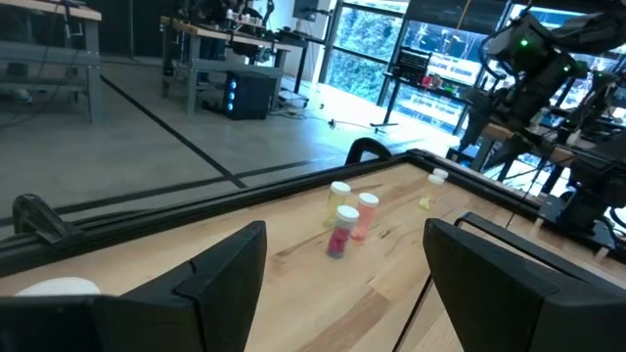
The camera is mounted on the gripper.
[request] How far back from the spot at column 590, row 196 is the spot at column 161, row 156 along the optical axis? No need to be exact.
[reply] 145 cm
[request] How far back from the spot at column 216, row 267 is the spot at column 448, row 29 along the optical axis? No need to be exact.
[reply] 341 cm
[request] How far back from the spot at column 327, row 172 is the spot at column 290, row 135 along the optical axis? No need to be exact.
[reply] 237 cm
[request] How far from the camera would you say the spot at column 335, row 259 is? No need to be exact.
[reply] 38 cm
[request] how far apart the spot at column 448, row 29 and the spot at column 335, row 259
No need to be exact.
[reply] 384 cm
